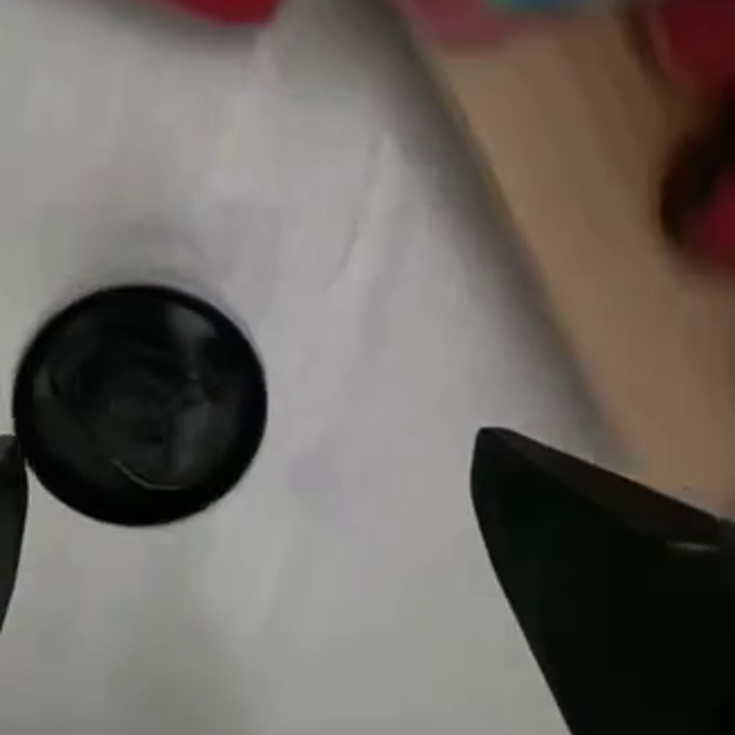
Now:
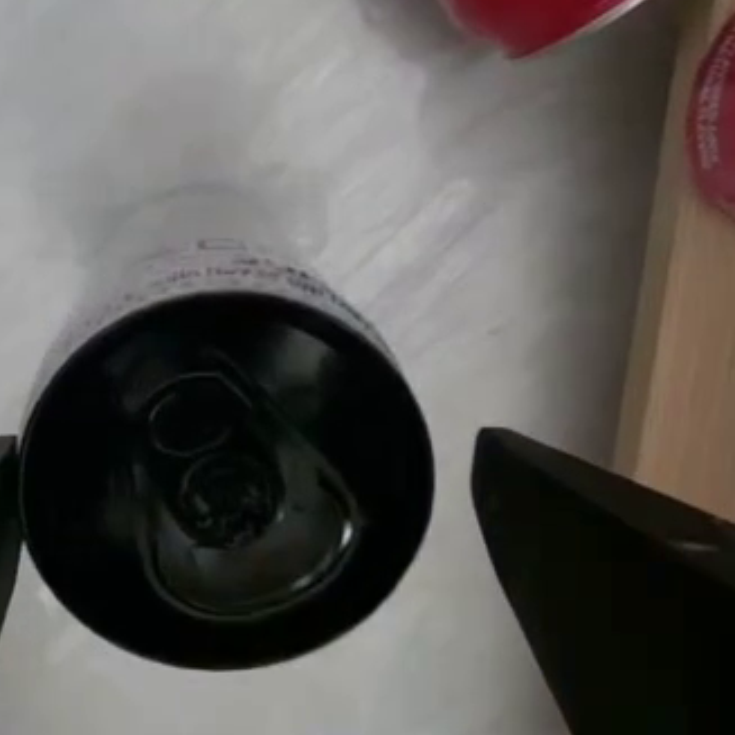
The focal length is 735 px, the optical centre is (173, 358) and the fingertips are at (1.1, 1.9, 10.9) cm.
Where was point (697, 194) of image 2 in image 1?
[449, 45]
